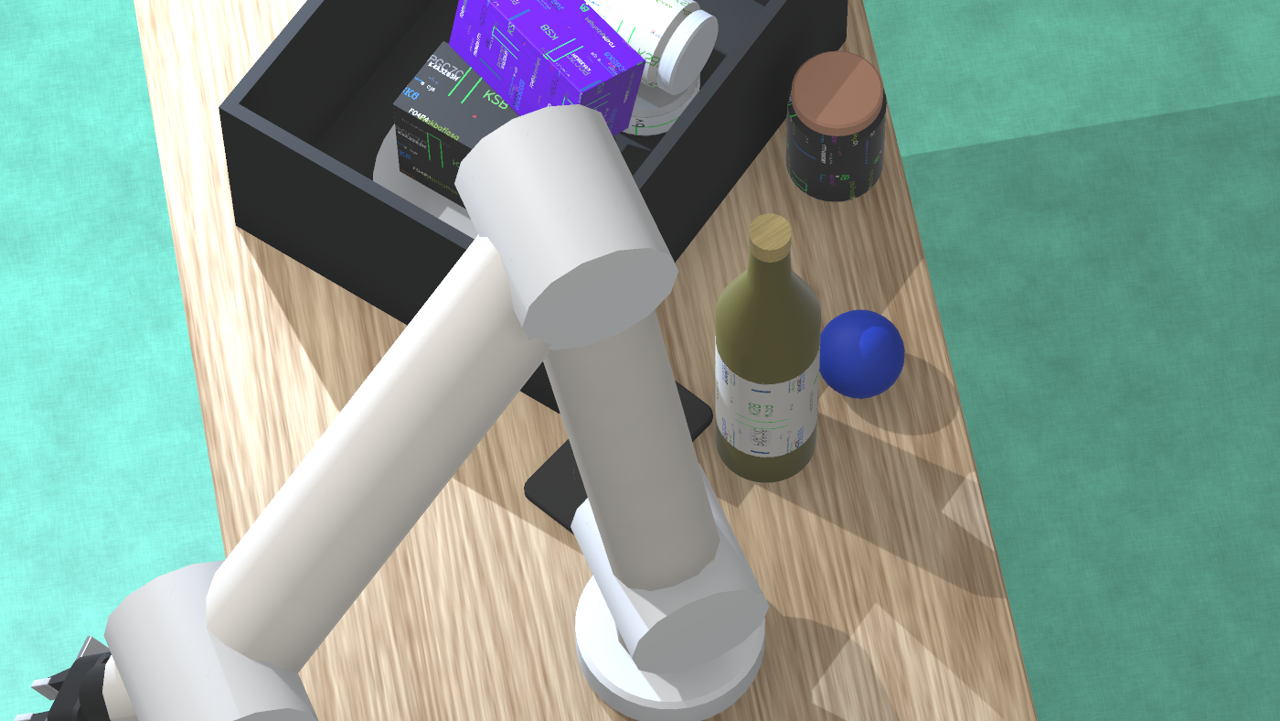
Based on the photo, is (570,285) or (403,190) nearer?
(570,285)

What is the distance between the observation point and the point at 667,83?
417.0cm

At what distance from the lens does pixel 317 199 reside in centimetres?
407.9

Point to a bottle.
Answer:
(767, 361)

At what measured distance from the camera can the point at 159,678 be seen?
3.475 m

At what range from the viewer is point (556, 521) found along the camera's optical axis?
160.31 inches

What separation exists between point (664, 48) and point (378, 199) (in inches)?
11.10

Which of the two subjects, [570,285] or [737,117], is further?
[737,117]

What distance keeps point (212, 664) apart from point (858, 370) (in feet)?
2.519

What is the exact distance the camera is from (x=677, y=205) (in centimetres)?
411.7

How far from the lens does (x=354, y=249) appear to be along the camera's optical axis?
4108 mm

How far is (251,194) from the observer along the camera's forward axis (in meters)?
4.141

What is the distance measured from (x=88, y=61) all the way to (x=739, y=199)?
111.7 cm

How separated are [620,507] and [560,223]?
0.387m

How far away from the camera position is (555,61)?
4.045 m

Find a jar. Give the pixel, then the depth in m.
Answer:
[836, 126], 4.114 m

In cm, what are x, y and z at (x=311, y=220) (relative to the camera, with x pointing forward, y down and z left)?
(411.4, -10.5, 24.7)

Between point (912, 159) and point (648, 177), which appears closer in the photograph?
point (648, 177)

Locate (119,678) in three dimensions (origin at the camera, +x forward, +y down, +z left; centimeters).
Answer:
(353.6, 20.5, 33.6)
